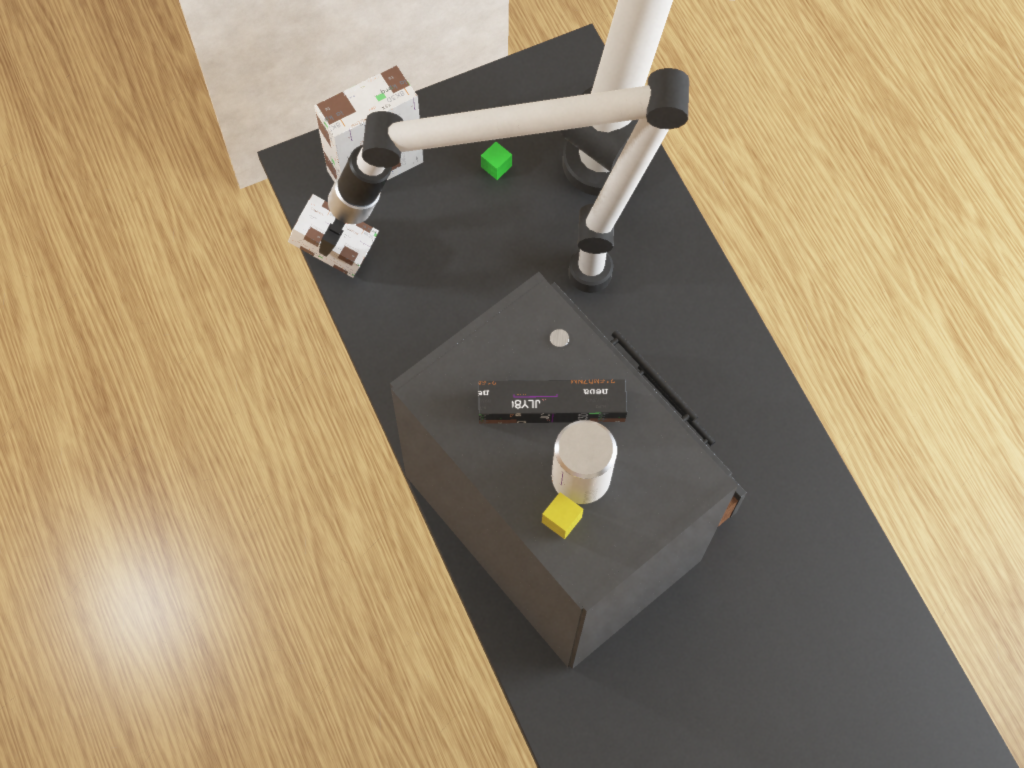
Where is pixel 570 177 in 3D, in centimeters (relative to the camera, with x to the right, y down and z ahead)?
(9.6, -33.7, 242.5)

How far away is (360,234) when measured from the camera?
7.526 feet

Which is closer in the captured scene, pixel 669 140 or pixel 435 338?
pixel 435 338

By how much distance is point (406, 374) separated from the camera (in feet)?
6.309

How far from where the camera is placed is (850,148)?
10.752ft

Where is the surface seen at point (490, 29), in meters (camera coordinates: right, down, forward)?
(-0.045, -0.741, 3.103)

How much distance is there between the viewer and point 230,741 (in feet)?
9.131

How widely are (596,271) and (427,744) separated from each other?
3.314ft

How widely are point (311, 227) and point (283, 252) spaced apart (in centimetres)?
90.8

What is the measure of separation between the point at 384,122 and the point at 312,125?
45.57 inches

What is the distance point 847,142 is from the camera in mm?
3283

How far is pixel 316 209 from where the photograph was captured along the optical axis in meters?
2.283

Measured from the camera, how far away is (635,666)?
214.6 cm

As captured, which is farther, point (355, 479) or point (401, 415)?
point (355, 479)

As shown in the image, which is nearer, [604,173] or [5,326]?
[604,173]

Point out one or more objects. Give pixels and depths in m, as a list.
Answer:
- box (347, 244): 2.286 m
- block (562, 515): 1.818 m

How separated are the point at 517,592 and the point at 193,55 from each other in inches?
70.07

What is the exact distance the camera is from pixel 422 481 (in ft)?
7.086
